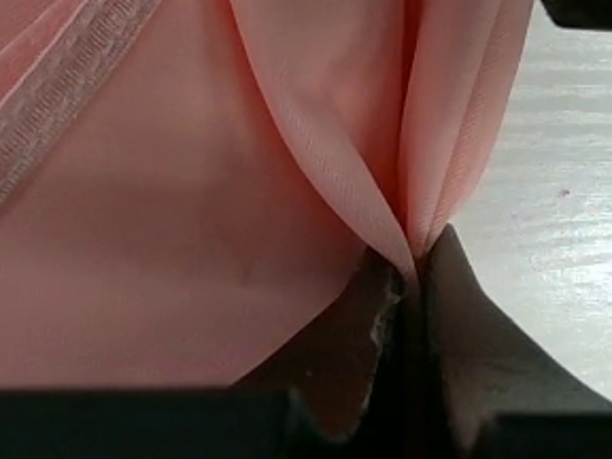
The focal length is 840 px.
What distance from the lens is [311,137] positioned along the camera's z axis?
5.19 inches

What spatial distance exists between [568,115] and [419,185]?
0.05 m

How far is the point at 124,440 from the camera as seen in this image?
0.04 meters

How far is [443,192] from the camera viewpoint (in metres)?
0.14

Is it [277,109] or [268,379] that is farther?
[277,109]

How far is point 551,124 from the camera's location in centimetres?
16.5

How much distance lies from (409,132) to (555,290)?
2.40 inches

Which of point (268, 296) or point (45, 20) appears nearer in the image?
point (45, 20)

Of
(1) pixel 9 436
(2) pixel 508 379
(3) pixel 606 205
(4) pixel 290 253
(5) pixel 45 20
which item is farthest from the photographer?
(3) pixel 606 205

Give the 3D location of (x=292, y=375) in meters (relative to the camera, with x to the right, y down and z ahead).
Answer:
(-0.001, 0.015, 0.089)

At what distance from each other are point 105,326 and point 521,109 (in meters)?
0.09

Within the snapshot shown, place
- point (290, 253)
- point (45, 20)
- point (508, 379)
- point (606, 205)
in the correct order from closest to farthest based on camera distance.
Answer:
point (508, 379), point (45, 20), point (290, 253), point (606, 205)

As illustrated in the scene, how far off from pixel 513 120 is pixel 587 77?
2.1 cm

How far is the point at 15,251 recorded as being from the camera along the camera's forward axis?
130mm

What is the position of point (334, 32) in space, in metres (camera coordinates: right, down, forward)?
(0.005, -0.031, 0.129)

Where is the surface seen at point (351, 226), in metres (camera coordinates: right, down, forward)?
(0.008, -0.001, 0.136)

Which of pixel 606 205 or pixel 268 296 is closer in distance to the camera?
pixel 268 296

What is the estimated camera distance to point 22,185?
12.8 cm

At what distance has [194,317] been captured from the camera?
144 mm

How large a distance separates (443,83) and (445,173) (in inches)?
0.58

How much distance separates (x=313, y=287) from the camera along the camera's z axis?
0.15m

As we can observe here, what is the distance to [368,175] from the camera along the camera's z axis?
13.3 cm

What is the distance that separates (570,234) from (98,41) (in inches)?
4.01
